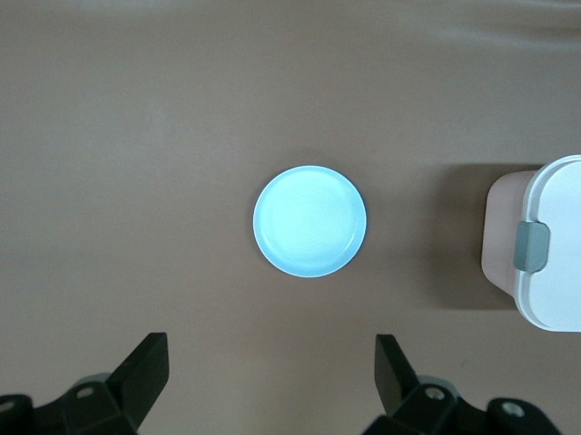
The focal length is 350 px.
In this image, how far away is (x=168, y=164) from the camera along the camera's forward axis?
22.78 inches

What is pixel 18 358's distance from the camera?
617mm

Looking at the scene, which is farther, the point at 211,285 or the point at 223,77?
the point at 211,285

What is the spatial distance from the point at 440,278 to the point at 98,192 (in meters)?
0.60

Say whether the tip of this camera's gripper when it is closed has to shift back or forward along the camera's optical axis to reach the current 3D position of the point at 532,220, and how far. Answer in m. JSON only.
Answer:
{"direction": "forward", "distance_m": 0.289}

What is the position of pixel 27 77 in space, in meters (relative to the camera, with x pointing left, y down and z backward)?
(0.422, -0.229, -0.554)

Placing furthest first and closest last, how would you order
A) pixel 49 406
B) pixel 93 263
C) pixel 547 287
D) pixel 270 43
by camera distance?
pixel 93 263
pixel 270 43
pixel 547 287
pixel 49 406

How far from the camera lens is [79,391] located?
104 millimetres

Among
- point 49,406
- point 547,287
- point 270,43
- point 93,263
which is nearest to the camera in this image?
point 49,406

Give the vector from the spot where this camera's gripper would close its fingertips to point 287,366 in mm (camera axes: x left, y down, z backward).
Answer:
(1, 200, -468)

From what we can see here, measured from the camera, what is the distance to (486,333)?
634mm

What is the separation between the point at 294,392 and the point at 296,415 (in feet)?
0.15

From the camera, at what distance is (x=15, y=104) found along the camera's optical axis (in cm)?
56.0

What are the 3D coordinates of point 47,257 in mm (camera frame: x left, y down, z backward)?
(419, 62, -595)

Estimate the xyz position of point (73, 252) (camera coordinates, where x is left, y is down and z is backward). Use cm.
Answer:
(37.4, 5.3, -59.5)

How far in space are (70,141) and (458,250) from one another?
679 millimetres

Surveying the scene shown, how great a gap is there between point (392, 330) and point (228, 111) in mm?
472

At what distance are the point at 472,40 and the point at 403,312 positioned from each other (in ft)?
1.54

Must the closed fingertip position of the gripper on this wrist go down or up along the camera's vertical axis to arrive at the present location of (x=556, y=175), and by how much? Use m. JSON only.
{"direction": "up", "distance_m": 0.121}

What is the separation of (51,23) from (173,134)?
24.9 centimetres

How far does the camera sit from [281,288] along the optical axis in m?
0.61

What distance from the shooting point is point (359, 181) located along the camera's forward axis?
23.26 inches

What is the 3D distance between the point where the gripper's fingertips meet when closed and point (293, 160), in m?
0.45

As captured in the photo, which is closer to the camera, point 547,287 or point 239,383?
point 547,287

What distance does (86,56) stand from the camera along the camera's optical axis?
552mm

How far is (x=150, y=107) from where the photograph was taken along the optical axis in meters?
0.57

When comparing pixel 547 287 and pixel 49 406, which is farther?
pixel 547 287
